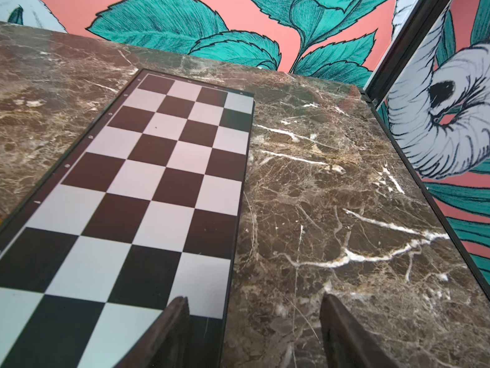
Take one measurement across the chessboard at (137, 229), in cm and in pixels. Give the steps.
Physical span ~ 14.0 cm
Edges: (15, 213), (235, 243)
Span in pixels = sqrt((235 - 15)**2 + (243 - 213)**2) = 222 px
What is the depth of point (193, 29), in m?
0.369
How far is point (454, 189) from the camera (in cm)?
29.6
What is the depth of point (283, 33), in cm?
37.9
